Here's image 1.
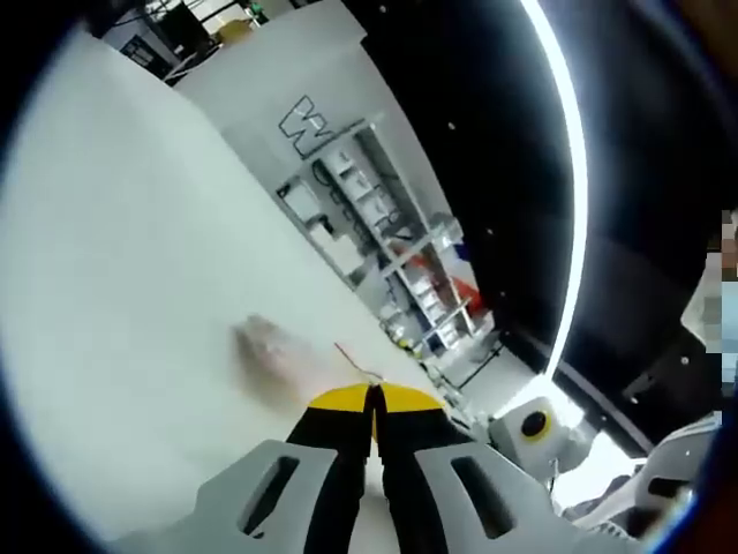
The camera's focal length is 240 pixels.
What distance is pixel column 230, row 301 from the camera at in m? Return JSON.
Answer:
{"answer_m": 0.18}
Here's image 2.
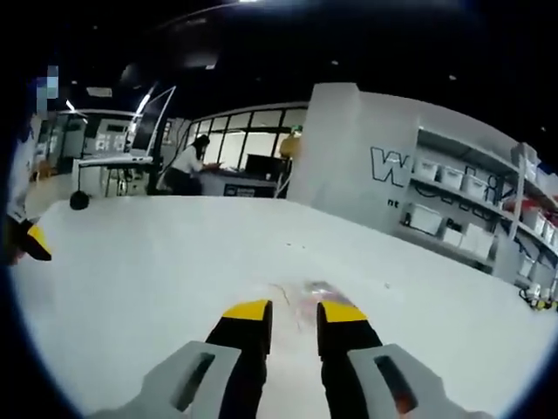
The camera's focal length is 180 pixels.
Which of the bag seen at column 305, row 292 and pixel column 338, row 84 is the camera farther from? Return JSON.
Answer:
{"answer": "pixel column 338, row 84"}
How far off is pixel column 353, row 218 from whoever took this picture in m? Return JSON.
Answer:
{"answer_m": 2.57}
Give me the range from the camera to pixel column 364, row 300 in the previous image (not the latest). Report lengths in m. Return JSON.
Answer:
{"answer_m": 2.11}
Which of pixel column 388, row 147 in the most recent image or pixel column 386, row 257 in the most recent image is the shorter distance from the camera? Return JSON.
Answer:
{"answer": "pixel column 386, row 257 in the most recent image"}
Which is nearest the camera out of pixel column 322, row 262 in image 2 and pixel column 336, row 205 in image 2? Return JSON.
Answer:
{"answer": "pixel column 322, row 262 in image 2"}
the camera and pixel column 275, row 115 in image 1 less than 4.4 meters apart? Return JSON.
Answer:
{"answer": true}
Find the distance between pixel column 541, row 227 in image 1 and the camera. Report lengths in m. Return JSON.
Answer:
{"answer_m": 2.57}
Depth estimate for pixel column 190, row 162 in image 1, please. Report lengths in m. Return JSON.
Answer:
{"answer_m": 0.28}
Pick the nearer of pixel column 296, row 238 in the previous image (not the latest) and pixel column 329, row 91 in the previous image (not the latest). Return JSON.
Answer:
{"answer": "pixel column 296, row 238 in the previous image (not the latest)"}
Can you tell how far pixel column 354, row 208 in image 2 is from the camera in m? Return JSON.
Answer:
{"answer_m": 2.56}
